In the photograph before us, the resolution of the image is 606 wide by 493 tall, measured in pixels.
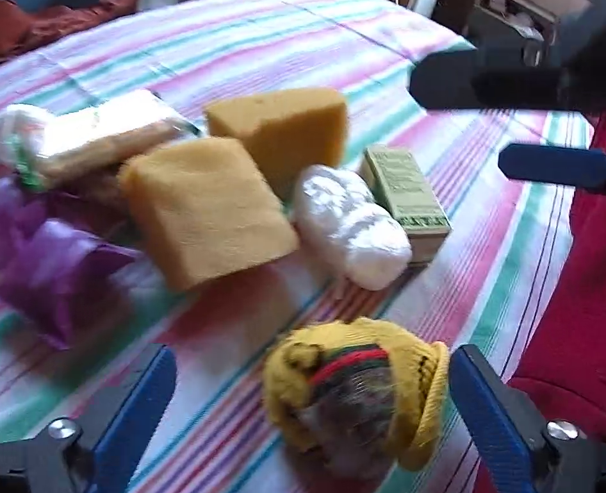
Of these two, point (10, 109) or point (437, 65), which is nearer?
point (437, 65)

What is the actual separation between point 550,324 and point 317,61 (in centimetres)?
32.9

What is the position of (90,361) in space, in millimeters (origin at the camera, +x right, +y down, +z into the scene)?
(-95, 52, 153)

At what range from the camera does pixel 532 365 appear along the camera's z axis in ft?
0.486

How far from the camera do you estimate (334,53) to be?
15.49 inches

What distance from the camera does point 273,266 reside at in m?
0.205

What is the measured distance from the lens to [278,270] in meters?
0.204

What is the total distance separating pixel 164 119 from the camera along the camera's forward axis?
0.218m

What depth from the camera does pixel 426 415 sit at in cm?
12.6

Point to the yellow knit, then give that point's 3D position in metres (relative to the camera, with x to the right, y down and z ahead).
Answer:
[360, 399], at (0.018, 0.049, 0.119)

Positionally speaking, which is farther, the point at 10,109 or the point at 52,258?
the point at 10,109

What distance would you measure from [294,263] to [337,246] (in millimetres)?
34

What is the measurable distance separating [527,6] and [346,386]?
2643 mm

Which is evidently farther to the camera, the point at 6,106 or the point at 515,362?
the point at 6,106

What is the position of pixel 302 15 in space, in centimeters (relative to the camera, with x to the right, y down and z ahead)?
(-0.2, -30.4, 45.7)

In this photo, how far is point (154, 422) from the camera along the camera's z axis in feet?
0.307

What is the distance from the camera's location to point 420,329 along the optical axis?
0.640 ft

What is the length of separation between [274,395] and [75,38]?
1.369ft
